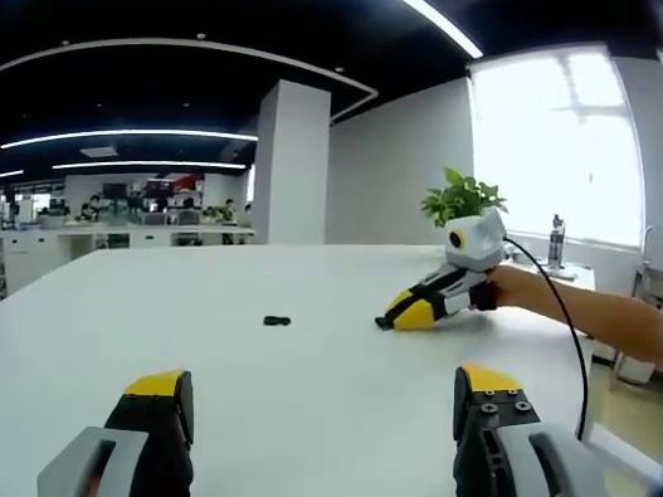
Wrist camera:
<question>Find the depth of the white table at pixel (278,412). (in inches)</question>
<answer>6.1 inches.</answer>
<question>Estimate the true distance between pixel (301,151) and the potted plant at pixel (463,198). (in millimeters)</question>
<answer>2428 millimeters.</answer>
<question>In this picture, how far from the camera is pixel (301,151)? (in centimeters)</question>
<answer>299.4 centimeters.</answer>
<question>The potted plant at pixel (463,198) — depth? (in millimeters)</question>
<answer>934 millimeters.</answer>
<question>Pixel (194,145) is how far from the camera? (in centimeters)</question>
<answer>460.8 centimeters.</answer>
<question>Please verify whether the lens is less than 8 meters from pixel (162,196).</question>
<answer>Yep.</answer>
